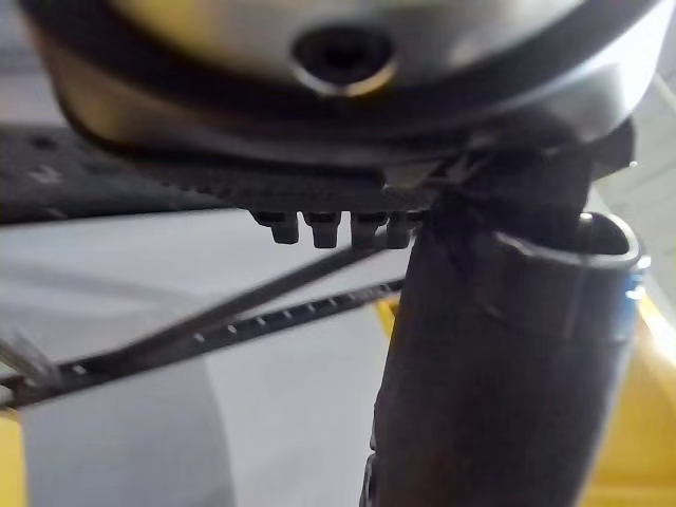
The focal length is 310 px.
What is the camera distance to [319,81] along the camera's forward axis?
0.046 meters

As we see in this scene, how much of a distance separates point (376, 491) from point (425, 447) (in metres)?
0.030

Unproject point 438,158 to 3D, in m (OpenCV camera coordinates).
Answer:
(0.014, -0.019, 0.053)

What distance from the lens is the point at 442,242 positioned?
6.0 cm

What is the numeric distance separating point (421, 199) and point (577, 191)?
0.029 metres

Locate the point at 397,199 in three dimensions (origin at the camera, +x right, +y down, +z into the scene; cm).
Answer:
(1.0, -1.6, 7.1)

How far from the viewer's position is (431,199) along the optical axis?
2.72 inches

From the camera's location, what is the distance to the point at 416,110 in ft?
0.152

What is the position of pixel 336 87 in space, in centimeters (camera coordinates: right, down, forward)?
(-0.2, -2.7, 4.6)

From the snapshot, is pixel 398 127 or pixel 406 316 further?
pixel 406 316

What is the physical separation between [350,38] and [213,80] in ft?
0.065

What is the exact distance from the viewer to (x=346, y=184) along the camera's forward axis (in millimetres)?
63

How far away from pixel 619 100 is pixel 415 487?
3.17 inches

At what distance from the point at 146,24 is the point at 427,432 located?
8.1cm

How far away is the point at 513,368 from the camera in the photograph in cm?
5.1

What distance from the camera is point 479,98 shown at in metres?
0.045

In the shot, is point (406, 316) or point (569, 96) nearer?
point (569, 96)

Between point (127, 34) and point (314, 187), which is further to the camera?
point (314, 187)

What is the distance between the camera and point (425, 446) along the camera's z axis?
6.6 centimetres

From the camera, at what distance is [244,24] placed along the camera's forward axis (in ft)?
0.129

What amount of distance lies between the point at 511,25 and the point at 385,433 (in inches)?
3.14
